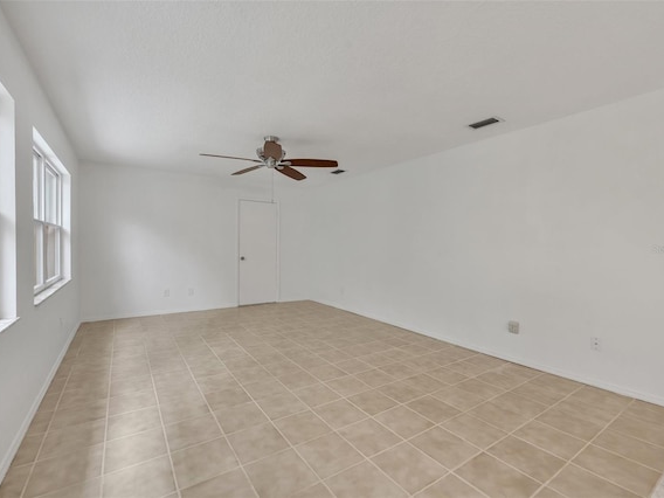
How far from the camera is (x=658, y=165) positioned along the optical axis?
8.51ft

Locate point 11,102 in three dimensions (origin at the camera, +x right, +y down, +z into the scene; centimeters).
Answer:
(-187, -85, 176)

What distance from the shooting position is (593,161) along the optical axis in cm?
291

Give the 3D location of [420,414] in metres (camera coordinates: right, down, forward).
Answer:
(0.63, 1.20, 2.32)

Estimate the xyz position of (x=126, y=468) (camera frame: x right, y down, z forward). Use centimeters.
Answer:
(-111, 118, 166)

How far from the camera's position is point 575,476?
1.76 meters

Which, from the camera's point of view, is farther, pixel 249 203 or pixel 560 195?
pixel 249 203

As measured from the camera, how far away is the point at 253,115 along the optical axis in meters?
2.96

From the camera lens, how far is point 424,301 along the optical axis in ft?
14.3

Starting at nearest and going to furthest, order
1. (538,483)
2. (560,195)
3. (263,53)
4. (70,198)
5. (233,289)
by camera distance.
(538,483)
(263,53)
(560,195)
(70,198)
(233,289)

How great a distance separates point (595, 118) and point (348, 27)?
247cm

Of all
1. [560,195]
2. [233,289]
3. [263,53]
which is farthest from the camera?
[233,289]

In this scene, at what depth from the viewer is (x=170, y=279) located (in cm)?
525

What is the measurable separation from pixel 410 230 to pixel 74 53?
395cm

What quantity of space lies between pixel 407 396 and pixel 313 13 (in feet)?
8.86

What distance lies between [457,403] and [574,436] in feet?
2.32

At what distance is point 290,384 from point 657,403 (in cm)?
289

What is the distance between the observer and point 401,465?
1.78m

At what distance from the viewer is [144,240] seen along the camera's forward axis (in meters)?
5.02

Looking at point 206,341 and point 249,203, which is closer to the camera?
point 206,341

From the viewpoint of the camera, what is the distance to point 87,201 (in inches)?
181

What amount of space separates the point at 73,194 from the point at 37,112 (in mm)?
1970

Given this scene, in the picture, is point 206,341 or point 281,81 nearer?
point 281,81
